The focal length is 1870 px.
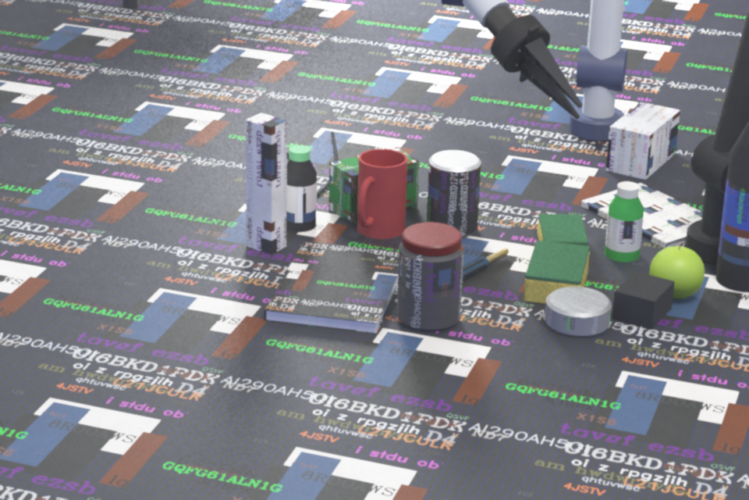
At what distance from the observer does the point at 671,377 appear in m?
2.318

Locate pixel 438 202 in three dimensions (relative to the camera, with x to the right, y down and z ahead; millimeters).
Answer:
(90, -67, 2652)

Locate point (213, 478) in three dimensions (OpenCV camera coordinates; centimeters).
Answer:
(-18.0, 25.5, 208.2)

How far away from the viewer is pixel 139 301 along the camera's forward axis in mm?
2471

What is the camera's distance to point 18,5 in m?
3.589

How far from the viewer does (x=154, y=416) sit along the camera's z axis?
220.2 cm

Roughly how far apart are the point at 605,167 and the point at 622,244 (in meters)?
0.343

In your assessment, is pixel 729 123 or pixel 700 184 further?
pixel 700 184

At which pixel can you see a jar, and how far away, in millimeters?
[430,276], 2373 millimeters

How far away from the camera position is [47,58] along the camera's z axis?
130.59 inches

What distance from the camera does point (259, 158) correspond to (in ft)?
8.397

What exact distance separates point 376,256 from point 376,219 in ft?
0.308

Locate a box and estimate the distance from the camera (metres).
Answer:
[266,183], 2.568 metres

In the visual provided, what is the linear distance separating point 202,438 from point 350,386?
0.214 meters

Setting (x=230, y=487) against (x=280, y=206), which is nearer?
(x=230, y=487)

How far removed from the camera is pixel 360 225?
2677mm

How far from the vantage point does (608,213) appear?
8.554 ft

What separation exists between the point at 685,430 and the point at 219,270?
0.705 meters

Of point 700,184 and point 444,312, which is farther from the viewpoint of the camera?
point 700,184
